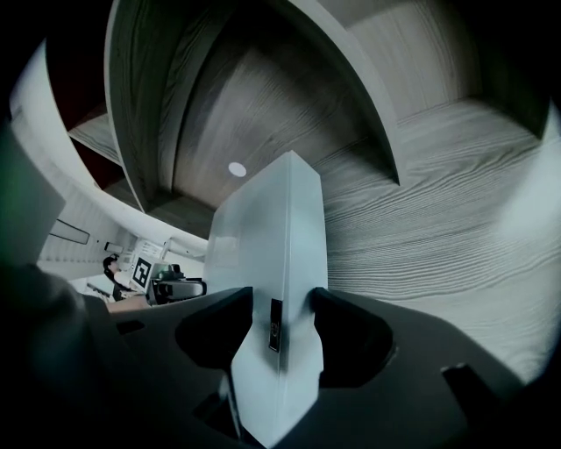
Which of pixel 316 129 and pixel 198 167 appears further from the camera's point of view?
pixel 198 167

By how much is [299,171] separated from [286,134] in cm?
16.1

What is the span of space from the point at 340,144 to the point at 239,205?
223 mm

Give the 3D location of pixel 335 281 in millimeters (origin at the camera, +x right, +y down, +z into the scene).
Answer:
(71, 74, 158)

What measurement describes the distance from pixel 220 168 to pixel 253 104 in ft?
0.657

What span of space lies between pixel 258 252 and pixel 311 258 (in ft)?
0.152

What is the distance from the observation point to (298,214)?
110 millimetres

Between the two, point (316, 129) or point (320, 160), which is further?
point (320, 160)

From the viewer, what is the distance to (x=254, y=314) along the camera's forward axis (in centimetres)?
9.9

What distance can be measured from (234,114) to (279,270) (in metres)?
0.272

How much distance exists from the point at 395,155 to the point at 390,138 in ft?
0.072

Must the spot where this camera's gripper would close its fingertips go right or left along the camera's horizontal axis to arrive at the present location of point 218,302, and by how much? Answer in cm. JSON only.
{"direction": "left", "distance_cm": 2.7}

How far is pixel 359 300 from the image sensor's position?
6.5 centimetres

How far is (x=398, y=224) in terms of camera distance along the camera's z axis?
12.0 cm

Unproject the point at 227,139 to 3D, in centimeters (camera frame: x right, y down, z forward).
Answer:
(-11.5, -18.3, 25.1)

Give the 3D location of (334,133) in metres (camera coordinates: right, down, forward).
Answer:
(0.100, -0.166, 0.207)

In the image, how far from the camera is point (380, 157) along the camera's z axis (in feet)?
0.518

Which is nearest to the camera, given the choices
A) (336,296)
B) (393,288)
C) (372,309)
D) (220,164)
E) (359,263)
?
(372,309)

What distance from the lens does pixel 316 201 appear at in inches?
5.02

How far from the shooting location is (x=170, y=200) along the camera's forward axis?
440 millimetres

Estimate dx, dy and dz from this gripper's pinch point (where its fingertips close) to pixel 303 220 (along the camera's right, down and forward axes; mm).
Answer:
(27, -56, 5)

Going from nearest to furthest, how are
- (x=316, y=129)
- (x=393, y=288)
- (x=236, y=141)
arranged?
(x=393, y=288)
(x=316, y=129)
(x=236, y=141)

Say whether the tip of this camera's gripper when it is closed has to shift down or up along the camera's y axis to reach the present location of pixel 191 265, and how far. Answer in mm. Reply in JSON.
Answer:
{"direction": "down", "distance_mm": 438}

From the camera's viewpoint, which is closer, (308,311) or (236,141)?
(308,311)

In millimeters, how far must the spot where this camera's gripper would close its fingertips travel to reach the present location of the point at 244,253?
41

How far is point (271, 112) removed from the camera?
0.633 ft

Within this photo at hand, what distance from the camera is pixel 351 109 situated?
16.0 cm
